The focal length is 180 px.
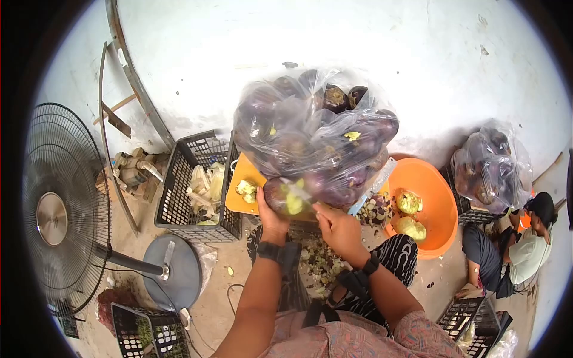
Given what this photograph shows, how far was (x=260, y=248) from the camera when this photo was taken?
1.222 feet

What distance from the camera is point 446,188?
2.593 ft

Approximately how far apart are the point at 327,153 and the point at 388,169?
0.398m

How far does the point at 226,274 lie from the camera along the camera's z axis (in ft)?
2.480

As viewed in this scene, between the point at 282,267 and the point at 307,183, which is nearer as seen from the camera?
the point at 282,267

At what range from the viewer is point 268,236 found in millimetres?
395

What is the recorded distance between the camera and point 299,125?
446 mm

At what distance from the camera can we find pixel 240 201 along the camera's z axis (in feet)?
1.990

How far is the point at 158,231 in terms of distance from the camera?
0.802 m

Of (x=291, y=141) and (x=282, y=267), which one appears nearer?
(x=282, y=267)

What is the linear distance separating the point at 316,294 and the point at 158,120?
124.1cm

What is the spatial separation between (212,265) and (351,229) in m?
0.723

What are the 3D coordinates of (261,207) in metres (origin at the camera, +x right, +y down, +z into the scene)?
(-0.093, 0.040, 0.406)

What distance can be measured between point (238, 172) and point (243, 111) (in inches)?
12.04

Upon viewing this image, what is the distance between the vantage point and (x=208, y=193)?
86.7cm

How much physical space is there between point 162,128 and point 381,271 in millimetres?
1221

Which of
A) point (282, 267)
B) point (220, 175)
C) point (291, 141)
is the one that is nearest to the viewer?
point (282, 267)

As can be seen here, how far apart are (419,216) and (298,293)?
876 millimetres

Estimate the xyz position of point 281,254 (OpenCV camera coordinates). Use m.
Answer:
(-0.046, 0.141, 0.381)

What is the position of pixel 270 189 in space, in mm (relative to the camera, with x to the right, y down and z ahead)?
(-72, 1, 407)

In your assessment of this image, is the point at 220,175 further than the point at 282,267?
Yes

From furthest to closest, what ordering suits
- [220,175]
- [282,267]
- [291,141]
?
1. [220,175]
2. [291,141]
3. [282,267]

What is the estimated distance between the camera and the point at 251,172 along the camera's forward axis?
0.665m
